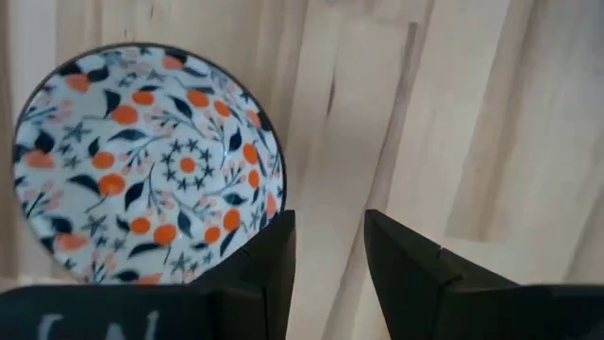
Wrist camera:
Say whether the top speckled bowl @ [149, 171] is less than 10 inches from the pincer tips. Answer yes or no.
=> yes
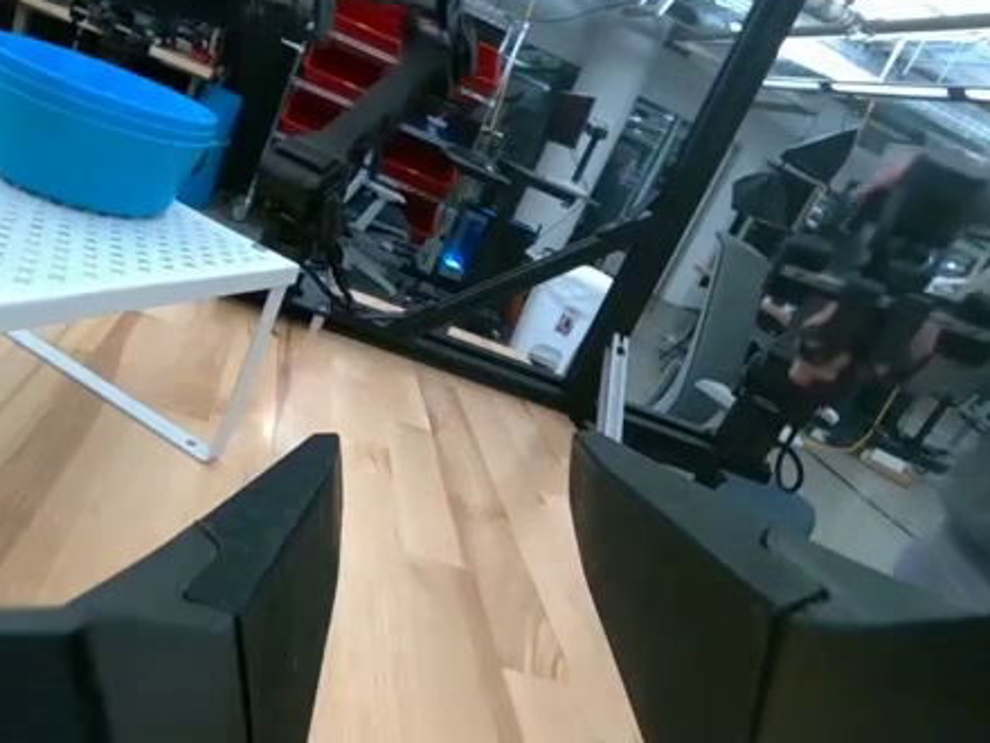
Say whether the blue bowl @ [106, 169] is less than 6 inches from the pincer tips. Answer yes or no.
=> no
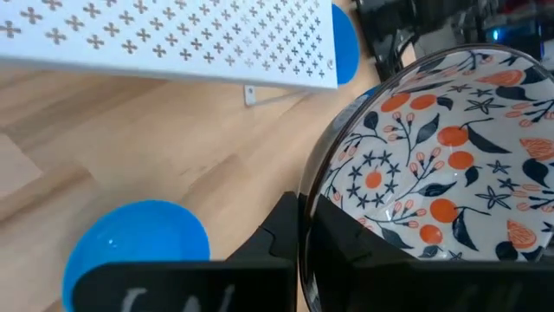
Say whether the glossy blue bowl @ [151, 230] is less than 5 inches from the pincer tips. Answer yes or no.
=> no
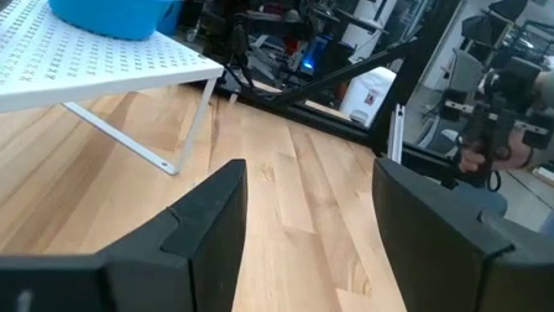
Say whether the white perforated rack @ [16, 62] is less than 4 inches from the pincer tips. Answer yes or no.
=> no
